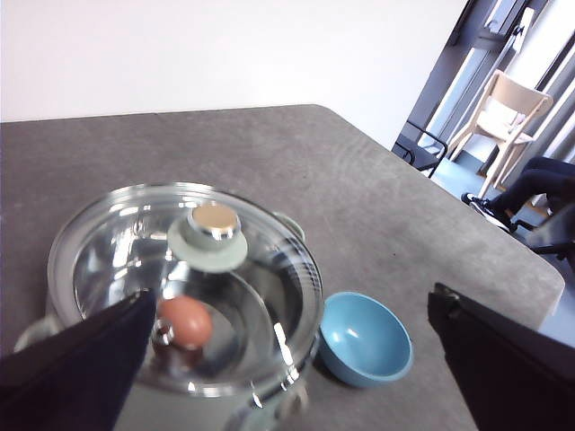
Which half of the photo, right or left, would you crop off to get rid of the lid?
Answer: left
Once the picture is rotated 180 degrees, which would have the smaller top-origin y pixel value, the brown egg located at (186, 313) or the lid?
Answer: the brown egg
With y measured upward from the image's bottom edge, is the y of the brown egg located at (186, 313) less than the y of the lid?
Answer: yes
